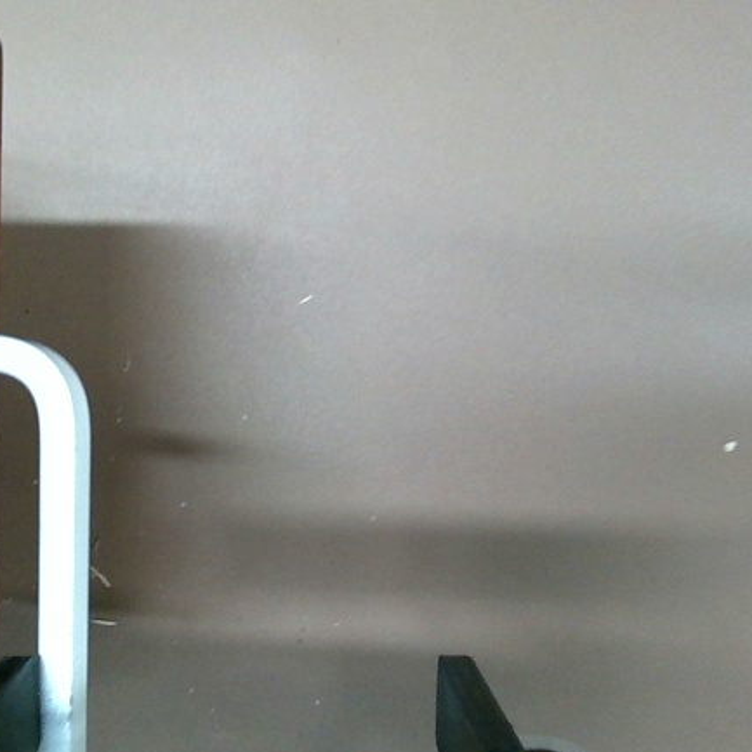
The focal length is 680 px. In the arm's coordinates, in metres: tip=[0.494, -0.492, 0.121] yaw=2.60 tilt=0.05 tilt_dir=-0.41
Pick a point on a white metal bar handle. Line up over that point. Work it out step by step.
White metal bar handle: at (51, 381)
Going straight down, the gripper lands at: (280, 537)
Offset right in the image ≈ -0.037 m
Offset up in the image ≈ 0.073 m
Image right, in the arm's axes = (cos(yaw), sin(yaw)) = (cos(2.60), sin(2.60)) = (-0.857, 0.516)
Image up, in the arm's axes = (-sin(yaw), cos(yaw)) = (-0.516, -0.857)
Move = offset right * image right + offset up * image up = -0.037 * (-0.857, 0.516) + 0.073 * (-0.516, -0.857) = (-0.006, -0.082) m
Goal = tip + move = (0.494, -0.492) + (-0.006, -0.082) = (0.488, -0.574) m
Length of the move = sqrt((-0.006)^2 + (-0.082)^2) = 0.082 m
Lined up already (within 0.02 m)? 0.082 >= 0.02, so no
